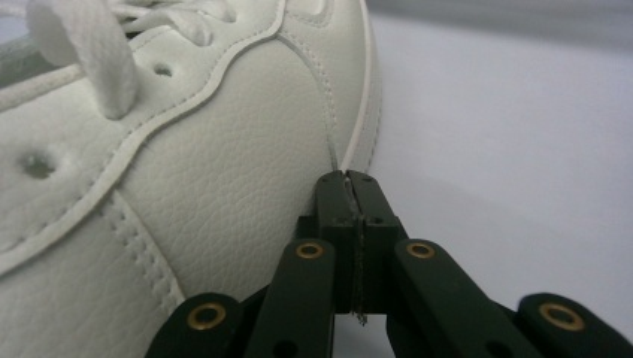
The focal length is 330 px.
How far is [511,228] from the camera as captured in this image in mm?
125

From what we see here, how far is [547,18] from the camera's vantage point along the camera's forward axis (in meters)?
0.16

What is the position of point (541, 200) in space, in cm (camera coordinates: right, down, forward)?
(8.9, 0.9, 12.8)

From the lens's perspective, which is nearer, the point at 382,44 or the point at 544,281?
the point at 544,281

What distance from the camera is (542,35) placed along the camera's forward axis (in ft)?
0.52

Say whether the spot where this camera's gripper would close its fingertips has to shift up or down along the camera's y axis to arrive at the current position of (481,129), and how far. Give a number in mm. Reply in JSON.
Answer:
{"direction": "up", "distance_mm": 29}

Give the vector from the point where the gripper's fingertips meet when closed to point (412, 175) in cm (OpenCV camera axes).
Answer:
(3.3, -0.8, 2.9)

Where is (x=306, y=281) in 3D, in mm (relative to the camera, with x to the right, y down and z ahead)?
(-2, 20, 62)

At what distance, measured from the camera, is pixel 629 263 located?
0.11m

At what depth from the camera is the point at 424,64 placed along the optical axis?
164mm

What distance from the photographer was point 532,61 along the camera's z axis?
0.15 m

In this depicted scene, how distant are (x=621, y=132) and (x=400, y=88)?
0.09 metres

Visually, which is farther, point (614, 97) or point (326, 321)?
point (614, 97)

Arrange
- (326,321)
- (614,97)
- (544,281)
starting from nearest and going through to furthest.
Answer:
(326,321)
(544,281)
(614,97)

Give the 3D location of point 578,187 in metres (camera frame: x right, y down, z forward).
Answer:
(0.104, 0.003, 0.127)

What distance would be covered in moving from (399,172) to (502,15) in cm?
10.5

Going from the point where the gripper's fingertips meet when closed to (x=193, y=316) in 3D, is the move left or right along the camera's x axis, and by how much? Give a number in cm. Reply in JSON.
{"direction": "left", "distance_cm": 3.0}

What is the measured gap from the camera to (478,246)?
12.5 centimetres

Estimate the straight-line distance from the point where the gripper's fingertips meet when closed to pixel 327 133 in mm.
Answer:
24

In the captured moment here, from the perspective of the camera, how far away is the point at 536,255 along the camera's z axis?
12.0 centimetres

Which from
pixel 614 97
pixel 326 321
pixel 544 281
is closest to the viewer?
pixel 326 321

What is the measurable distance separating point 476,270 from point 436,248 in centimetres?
6.4

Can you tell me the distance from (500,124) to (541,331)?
0.11m

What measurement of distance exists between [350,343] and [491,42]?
0.511ft

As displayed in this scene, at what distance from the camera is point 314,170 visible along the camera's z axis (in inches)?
4.13

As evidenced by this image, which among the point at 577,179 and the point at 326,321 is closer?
the point at 326,321
